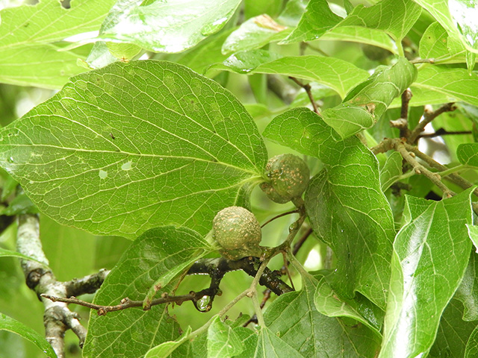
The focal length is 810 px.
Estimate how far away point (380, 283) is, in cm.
26.0
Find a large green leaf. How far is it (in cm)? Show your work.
Pixel: (343, 202)
Edges: (304, 108), (385, 303)
Size in pixels = sqrt((385 - 304)**2 + (303 - 108)**2) = 211 px
True size ~ 7.2 cm
Distance = focal length * true size / size in pixels = 810 * 7.2 / 211 = 27.6 cm
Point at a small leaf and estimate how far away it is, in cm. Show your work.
Pixel: (299, 68)
Edges: (212, 66), (367, 76)
Size in pixels = sqrt((367 - 212)**2 + (76 - 66)**2) = 155 px
True size ~ 6.2 cm
Distance = focal length * true size / size in pixels = 810 * 6.2 / 155 = 32.4 cm
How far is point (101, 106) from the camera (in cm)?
27.8
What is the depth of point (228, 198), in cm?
30.7
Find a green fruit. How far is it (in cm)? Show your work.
Pixel: (237, 233)
Edges: (222, 209), (250, 255)
Size in pixels = sqrt((250 - 222)**2 + (255 - 209)**2) = 54 px
True size ~ 1.9 cm
Distance = focal length * true size / size in pixels = 810 * 1.9 / 54 = 28.5 cm
